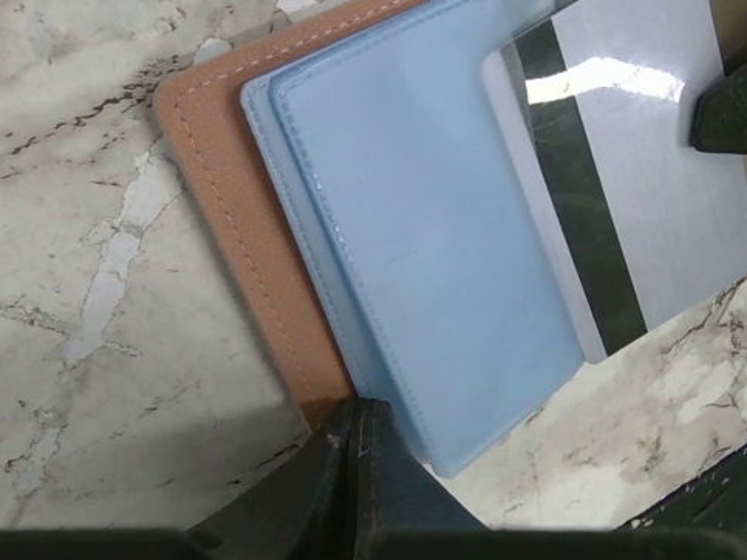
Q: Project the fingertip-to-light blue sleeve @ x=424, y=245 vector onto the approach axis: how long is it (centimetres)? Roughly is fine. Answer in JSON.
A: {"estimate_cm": 2}
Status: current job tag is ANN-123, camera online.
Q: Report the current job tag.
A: The current job tag is ANN-123.
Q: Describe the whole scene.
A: A brown stitched item that looks like leather lies on a marble-patterned surface with a light blue, layered sleeve on top of it. A silvery-white card with a dark stripe lies over the right side of the blue sleeve. Dark gripper parts show at the bottom and right edges.
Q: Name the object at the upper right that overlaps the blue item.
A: A silvery-white card with a dark stripe
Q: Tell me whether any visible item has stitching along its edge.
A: Yes, there is stitching along the edge of at least one item.
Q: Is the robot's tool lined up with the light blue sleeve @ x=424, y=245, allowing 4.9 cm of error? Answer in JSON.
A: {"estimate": true}
